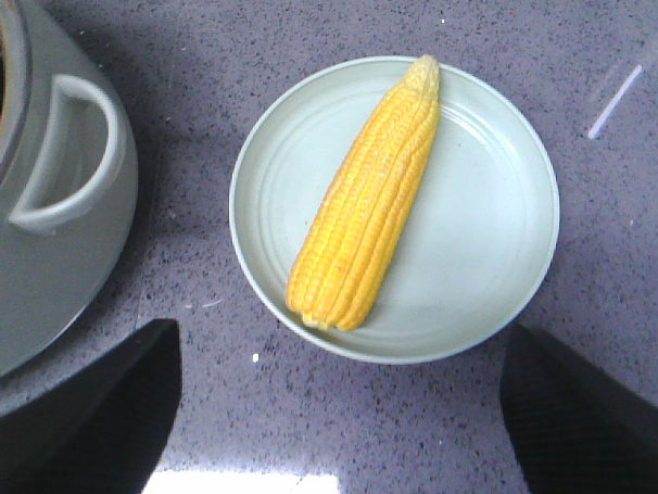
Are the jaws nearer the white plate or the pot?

the pot

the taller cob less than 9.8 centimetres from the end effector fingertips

no

